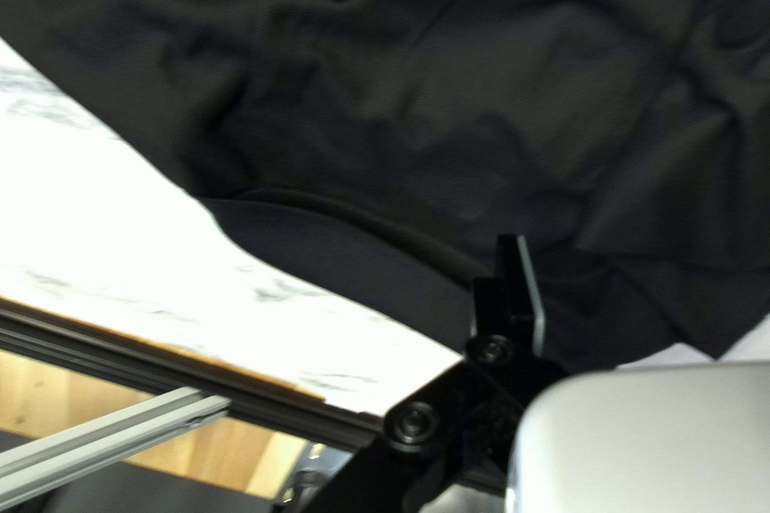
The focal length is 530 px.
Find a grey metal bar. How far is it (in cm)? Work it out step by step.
Pixel: (90, 447)
Opposite edges: (92, 420), (108, 465)
Size in the image = sqrt((108 - 92)**2 + (465 - 420)**2) = 48 px
Actual size ~ 2.5 cm
Distance from the camera = focal length * actual size / size in the image = 530 * 2.5 / 48 = 27.6 cm
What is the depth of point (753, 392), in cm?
7.3
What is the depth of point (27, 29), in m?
0.172
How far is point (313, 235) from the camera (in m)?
0.216
